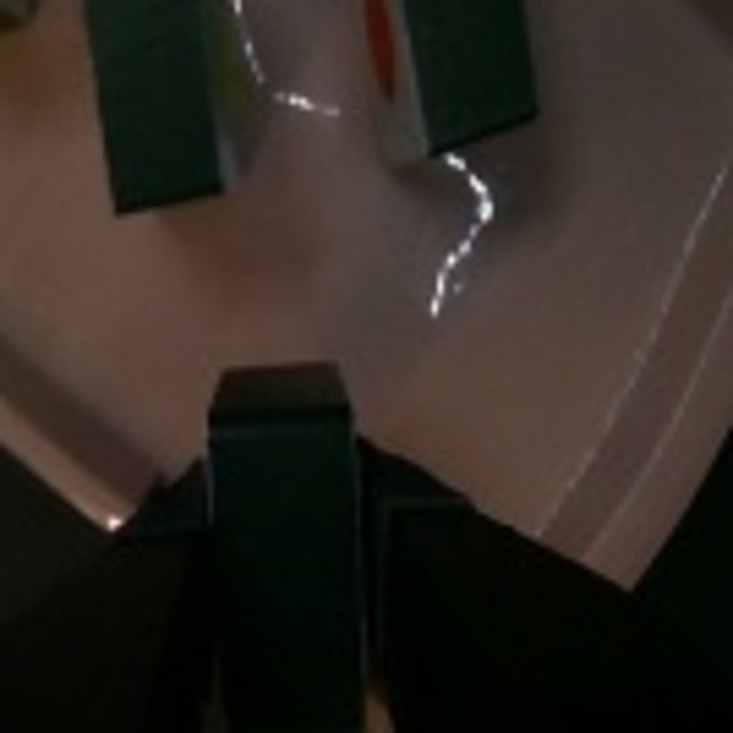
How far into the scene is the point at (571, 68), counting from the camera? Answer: The distance between the camera and the point at (571, 68) comes out to 18.3cm.
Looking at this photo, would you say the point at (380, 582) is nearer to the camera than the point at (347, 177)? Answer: Yep
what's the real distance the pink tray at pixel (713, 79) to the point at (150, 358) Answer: Straight-line distance, the pink tray at pixel (713, 79) to the point at (150, 358): 12.4cm.
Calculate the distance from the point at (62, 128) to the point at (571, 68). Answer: The 3D distance between the point at (62, 128) and the point at (571, 68) comes to 10.5cm.
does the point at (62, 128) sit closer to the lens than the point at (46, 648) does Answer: Nope
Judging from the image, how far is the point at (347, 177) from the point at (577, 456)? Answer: The estimated distance from the point at (577, 456) to the point at (347, 177) is 6.7cm.
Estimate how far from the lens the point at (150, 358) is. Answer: The camera sees the point at (150, 358) at a depth of 17.8cm.
